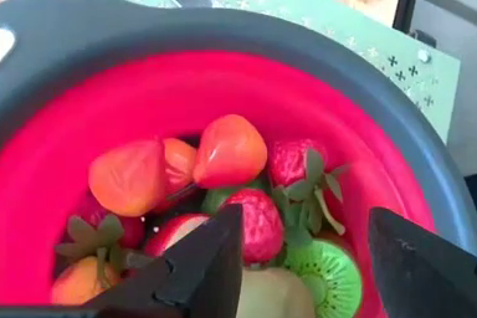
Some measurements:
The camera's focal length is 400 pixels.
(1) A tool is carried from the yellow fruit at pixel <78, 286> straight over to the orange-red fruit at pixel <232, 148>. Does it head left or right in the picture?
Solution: right
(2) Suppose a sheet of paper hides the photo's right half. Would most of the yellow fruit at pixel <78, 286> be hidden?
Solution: no
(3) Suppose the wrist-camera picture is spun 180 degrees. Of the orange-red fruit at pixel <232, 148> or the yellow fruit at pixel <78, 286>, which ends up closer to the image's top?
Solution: the yellow fruit
